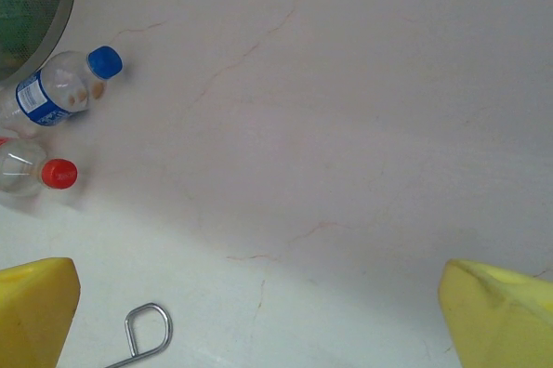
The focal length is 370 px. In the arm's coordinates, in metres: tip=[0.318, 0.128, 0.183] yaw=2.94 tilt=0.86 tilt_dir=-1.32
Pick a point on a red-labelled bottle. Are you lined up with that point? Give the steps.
Red-labelled bottle: pixel (0, 165)
Going straight down, the gripper lands at: (372, 262)
Gap right in the image ~ -0.354 m
Gap up in the image ~ 0.088 m
Image right, in the arm's axes = (cos(yaw), sin(yaw)) = (cos(2.94), sin(2.94)) = (-0.980, 0.200)
Image up, in the arm's axes = (-sin(yaw), cos(yaw)) = (-0.200, -0.980)
Move = gap right * image right + gap up * image up = -0.354 * (-0.980, 0.200) + 0.088 * (-0.200, -0.980) = (0.329, -0.157) m
Target = tip + move = (0.318, 0.128) + (0.329, -0.157) = (0.647, -0.029) m
Length of the move = sqrt(0.329**2 + (-0.157)**2) = 0.365 m
Lined up (within 0.02 m)? 0.365 >= 0.02, so no
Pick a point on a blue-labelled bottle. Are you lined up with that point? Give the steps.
Blue-labelled bottle: pixel (45, 96)
Going straight down, the gripper lands at: (372, 262)
Gap right in the image ~ -0.302 m
Gap up in the image ~ 0.156 m
Image right, in the arm's axes = (cos(yaw), sin(yaw)) = (cos(2.94), sin(2.94)) = (-0.980, 0.200)
Image up, in the arm's axes = (-sin(yaw), cos(yaw)) = (-0.200, -0.980)
Move = gap right * image right + gap up * image up = -0.302 * (-0.980, 0.200) + 0.156 * (-0.200, -0.980) = (0.265, -0.213) m
Target = tip + move = (0.318, 0.128) + (0.265, -0.213) = (0.583, -0.085) m
Length of the move = sqrt(0.265**2 + (-0.213)**2) = 0.340 m
Lined up (within 0.02 m)? 0.340 >= 0.02, so no
